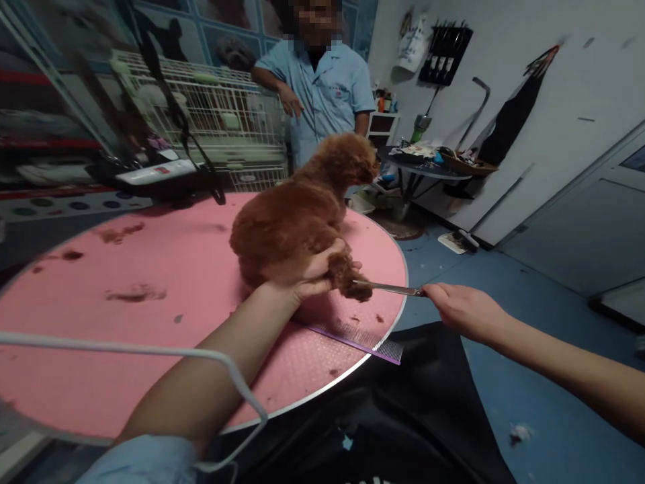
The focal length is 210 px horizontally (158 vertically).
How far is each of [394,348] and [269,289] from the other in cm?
25.7

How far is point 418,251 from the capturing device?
5.163 feet

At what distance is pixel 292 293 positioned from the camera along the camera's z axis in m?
0.290

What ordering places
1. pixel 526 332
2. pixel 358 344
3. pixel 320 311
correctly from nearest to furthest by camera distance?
pixel 526 332
pixel 358 344
pixel 320 311

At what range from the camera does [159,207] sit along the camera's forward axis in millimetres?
716

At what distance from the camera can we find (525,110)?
104.4 cm

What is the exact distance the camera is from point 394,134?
188.6 centimetres

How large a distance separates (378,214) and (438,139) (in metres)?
0.902

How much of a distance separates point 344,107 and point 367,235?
106.5 centimetres

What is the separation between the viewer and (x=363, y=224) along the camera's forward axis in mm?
647

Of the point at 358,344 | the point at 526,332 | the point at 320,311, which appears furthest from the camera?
the point at 320,311

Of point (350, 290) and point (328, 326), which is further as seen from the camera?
point (328, 326)

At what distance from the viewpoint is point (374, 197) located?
80.25 inches

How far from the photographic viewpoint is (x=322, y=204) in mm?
395

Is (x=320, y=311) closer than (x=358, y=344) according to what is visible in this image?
No

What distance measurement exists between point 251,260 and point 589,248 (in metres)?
2.171

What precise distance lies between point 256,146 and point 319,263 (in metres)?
1.449

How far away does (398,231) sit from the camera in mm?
1752

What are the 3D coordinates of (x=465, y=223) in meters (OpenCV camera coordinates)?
(1.264, -0.219, 1.659)

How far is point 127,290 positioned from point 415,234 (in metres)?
1.710

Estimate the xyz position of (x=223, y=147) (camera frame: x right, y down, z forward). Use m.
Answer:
(-0.549, -0.726, 1.409)

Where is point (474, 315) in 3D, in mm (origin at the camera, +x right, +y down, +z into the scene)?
(184, 119, 224)

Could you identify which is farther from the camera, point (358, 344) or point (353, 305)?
point (353, 305)
